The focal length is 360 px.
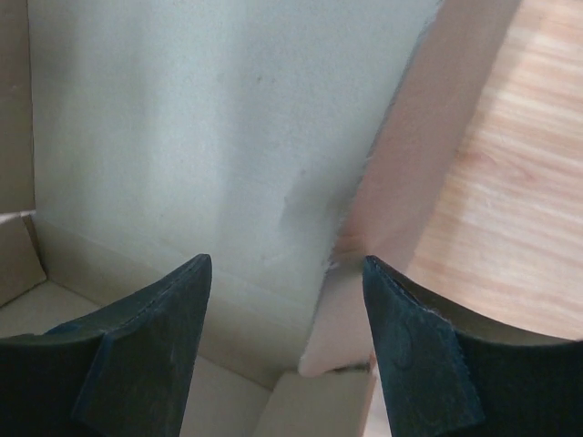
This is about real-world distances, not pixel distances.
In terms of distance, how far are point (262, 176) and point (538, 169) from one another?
125 mm

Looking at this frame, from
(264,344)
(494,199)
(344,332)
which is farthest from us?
(264,344)

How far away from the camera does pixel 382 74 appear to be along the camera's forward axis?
0.154 metres

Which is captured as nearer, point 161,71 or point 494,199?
point 494,199

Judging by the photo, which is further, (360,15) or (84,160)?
(84,160)

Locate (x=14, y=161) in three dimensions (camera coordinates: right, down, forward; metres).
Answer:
(-0.184, -0.037, 0.234)

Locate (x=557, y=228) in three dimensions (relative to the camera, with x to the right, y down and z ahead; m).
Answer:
(0.114, 0.005, 0.149)

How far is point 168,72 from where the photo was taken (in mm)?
189

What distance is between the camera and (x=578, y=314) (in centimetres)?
15.7

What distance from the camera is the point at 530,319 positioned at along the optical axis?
0.165 metres

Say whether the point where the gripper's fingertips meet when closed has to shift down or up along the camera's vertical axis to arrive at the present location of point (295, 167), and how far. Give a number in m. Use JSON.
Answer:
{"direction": "up", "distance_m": 0.045}

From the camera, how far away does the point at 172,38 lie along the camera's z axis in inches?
7.17

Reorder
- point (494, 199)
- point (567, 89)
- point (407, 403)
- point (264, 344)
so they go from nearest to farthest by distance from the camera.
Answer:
point (407, 403)
point (567, 89)
point (494, 199)
point (264, 344)

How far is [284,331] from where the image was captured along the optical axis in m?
0.217

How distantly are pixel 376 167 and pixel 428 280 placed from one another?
0.071 metres

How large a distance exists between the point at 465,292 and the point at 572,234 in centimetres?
5.1

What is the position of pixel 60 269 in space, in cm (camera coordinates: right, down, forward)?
(-17.8, 4.1, 27.4)

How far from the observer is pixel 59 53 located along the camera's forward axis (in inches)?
8.25

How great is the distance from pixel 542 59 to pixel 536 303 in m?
0.105

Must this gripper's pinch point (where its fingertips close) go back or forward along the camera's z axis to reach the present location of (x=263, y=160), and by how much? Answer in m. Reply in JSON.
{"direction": "forward", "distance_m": 0.037}

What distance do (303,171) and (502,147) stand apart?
0.291ft

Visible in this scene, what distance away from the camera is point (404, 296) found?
10.0 cm

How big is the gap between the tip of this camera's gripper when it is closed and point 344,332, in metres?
0.057

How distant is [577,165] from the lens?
0.140 meters

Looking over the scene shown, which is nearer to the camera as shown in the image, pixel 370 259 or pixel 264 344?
pixel 370 259

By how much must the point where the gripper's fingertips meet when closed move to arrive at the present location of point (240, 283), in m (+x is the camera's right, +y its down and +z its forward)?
(-0.023, 0.022, 0.068)

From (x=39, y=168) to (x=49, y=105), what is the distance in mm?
49
